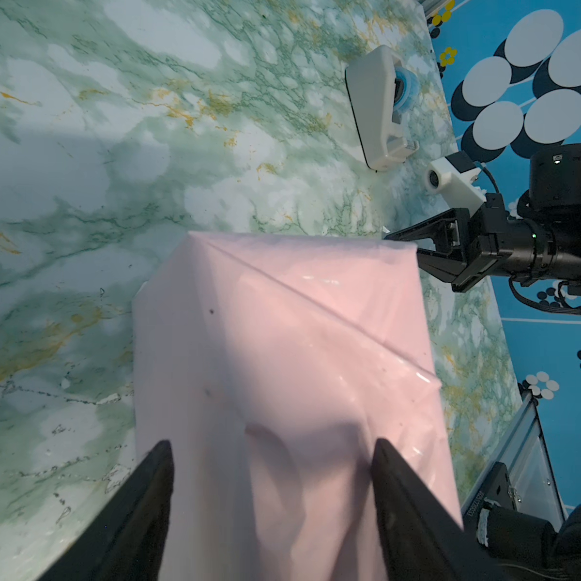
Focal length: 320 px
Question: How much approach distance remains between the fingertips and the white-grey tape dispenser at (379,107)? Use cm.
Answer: 32.8 cm

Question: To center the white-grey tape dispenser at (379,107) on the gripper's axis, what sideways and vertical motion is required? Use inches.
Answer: 4.8 in right, 3.0 in up

